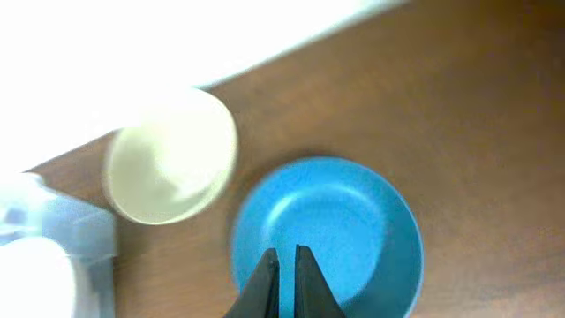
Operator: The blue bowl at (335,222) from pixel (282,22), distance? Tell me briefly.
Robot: ~29.4 centimeters
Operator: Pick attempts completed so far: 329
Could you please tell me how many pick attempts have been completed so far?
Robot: So far, 329 pick attempts have been completed.
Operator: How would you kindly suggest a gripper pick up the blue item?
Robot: Gently pinch its rim.
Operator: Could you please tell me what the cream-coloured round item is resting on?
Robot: The cream-coloured round item is resting on a brown surface.
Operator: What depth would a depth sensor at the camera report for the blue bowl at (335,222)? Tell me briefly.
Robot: Somewhere near 35.4 centimeters.
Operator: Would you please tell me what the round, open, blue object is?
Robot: A blue bowl.
